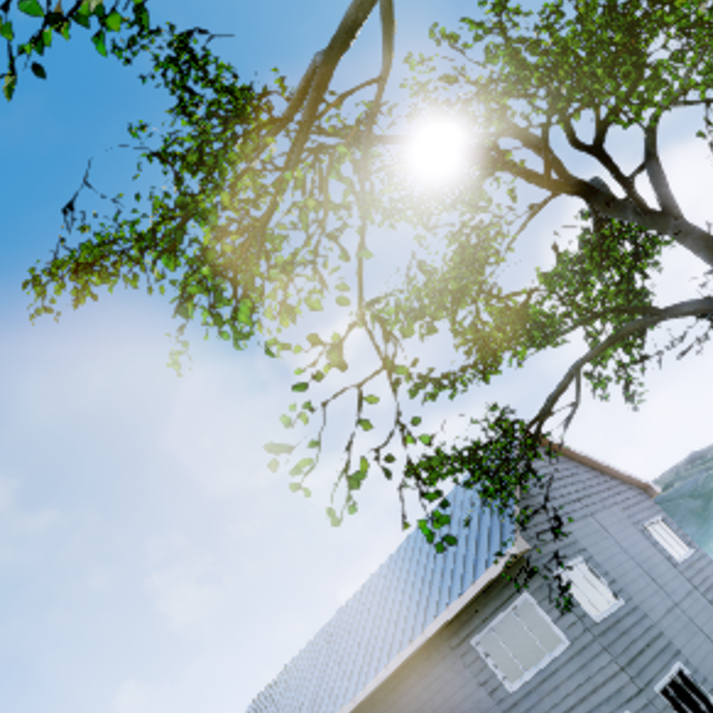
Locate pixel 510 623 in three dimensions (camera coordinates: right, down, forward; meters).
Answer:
(3.40, 6.15, 18.35)

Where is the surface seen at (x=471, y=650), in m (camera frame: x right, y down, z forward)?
(2.59, 6.99, 18.84)

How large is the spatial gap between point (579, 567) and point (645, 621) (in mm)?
1886

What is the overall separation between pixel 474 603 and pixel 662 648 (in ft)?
14.2

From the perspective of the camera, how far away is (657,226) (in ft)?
46.0

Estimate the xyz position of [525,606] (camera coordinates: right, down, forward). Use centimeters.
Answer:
(369, 569, 1817)

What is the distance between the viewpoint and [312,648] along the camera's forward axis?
26956 millimetres

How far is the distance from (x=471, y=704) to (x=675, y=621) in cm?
559

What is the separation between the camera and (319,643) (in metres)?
26.5

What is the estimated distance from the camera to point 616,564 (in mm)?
20790

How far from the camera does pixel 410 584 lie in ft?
72.7

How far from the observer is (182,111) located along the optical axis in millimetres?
14467

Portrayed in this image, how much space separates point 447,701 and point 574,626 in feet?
13.0

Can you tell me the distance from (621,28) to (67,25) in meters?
8.64

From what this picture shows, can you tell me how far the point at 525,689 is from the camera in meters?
18.1

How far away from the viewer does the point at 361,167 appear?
10.6m

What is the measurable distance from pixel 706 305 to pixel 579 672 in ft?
28.1

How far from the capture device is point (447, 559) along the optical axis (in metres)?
20.8
